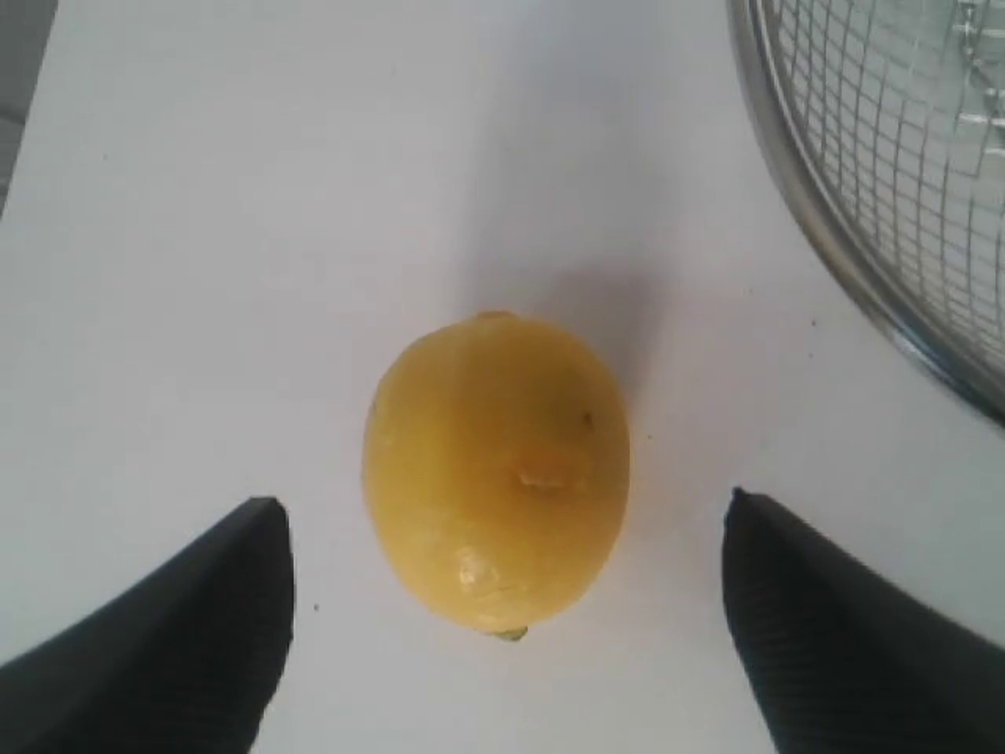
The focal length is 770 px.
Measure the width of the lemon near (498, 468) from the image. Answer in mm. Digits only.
59

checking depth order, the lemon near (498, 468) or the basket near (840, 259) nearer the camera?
basket

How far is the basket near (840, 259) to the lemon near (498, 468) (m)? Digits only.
0.071

